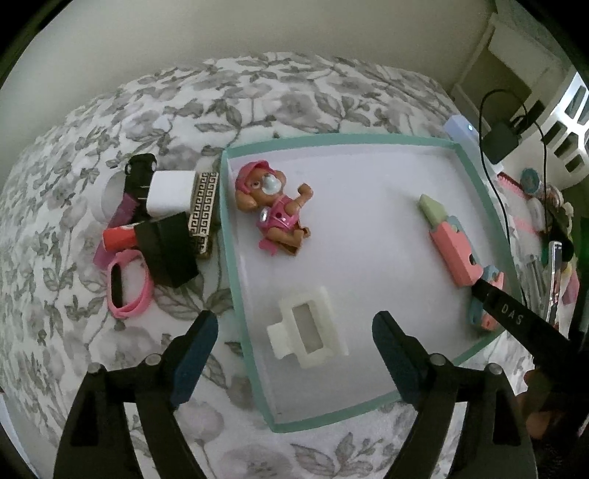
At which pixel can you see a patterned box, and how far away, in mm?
[202, 213], 173 mm

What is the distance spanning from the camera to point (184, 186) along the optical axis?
0.551ft

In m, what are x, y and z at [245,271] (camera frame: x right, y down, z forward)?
(-0.037, 0.014, 0.173)

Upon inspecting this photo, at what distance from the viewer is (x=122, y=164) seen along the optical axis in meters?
0.202

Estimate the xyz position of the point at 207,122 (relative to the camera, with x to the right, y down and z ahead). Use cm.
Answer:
(-10.2, -15.4, 22.0)

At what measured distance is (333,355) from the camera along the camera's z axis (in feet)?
0.447

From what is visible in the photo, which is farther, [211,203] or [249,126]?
[249,126]

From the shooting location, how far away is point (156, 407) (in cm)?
4.6

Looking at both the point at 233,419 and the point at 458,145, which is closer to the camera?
the point at 233,419

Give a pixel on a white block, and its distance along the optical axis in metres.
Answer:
[169, 192], 0.164 metres

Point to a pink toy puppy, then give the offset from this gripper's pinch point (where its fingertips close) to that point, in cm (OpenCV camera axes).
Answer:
(272, 206), offset (-1.5, -7.0, 3.4)

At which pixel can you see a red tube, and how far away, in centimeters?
[117,235], 14.5 centimeters

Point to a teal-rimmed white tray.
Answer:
(235, 258)

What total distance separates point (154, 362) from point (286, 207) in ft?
0.425

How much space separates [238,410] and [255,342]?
2.37 inches

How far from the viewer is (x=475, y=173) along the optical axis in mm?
198

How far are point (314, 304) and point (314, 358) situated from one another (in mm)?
37

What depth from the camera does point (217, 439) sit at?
0.131 meters

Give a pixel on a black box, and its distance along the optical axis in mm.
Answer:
[169,247], 135 mm

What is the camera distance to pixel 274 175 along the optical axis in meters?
0.171

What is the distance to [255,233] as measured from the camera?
0.182 m

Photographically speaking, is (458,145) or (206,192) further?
(458,145)

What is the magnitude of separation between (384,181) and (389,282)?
10.2 cm
